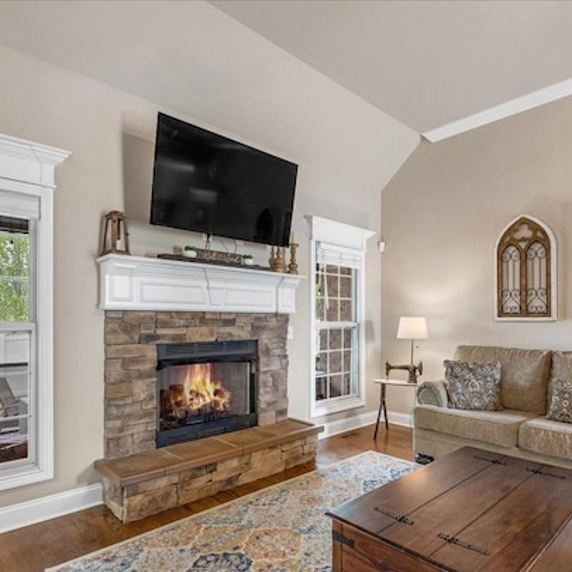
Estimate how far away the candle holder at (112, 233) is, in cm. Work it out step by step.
Endpoints: (114, 210), (114, 253)
True size ≈ 30.3 cm
Size in the image = 253 − 210 = 43 px
Focal length ≈ 430 px
Distance from the camera = focal length × true size / size in the image = 430 × 30.3 / 43 = 303.0 cm
